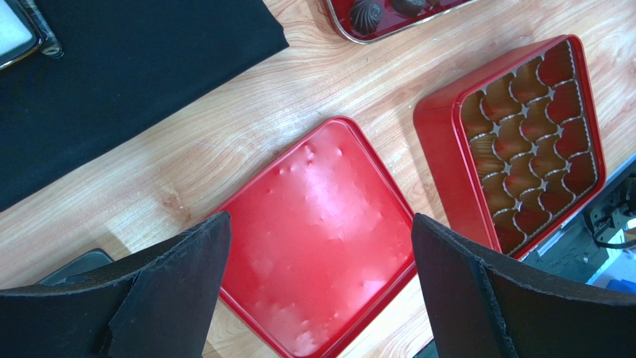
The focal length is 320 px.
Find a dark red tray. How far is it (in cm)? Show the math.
Position in the image: (321, 264)
Endpoints: (237, 314), (395, 183)
Span in the image = sqrt((395 - 237)^2 + (314 - 183)^2) = 205 px
Physical span: about 19.1 cm
Depth = focal length * physical span / span in the image = 320 * 19.1 / 205 = 29.8 cm
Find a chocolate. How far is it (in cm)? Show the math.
Position in the image: (369, 21)
Endpoints: (350, 17), (381, 17)
Span in the image = 381 - 350 = 31 px
Physical span: about 2.7 cm
Depth = focal length * physical span / span in the image = 320 * 2.7 / 31 = 27.9 cm
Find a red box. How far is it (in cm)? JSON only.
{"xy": [487, 121], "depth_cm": 32.1}
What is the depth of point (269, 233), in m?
0.28
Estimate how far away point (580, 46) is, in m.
0.33
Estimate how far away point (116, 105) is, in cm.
22.0
